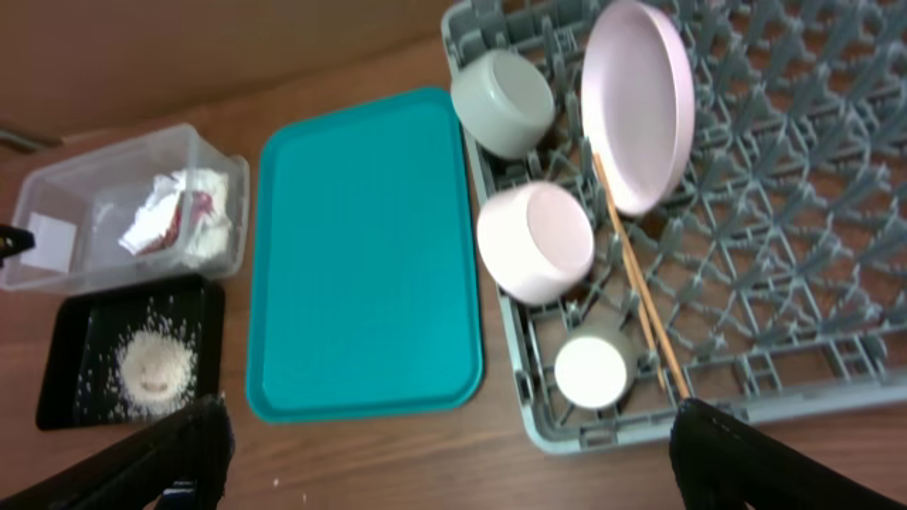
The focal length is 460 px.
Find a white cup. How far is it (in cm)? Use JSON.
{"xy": [502, 97], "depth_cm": 44.6}
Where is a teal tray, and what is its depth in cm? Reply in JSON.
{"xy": [366, 327], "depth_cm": 55.6}
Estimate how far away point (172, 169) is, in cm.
68.3
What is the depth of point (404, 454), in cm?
50.2
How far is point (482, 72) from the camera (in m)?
0.453
